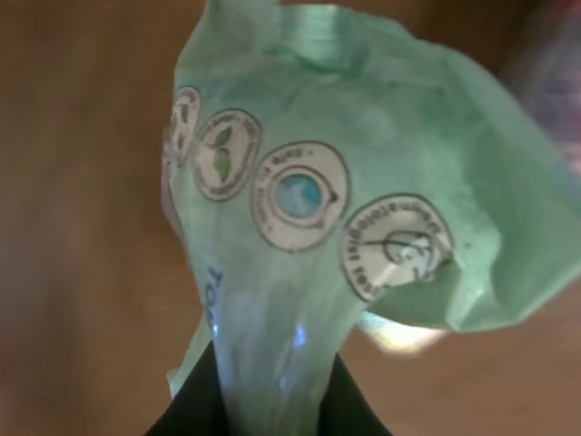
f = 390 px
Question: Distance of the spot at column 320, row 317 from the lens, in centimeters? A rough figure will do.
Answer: 6 centimeters

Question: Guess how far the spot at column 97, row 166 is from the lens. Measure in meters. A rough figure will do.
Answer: 0.22 meters

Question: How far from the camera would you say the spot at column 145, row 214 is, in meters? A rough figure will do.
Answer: 0.22 meters

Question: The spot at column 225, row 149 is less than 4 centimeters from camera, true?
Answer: no

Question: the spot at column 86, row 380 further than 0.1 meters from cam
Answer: yes

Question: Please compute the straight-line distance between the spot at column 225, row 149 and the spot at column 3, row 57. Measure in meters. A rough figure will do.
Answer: 0.24 meters

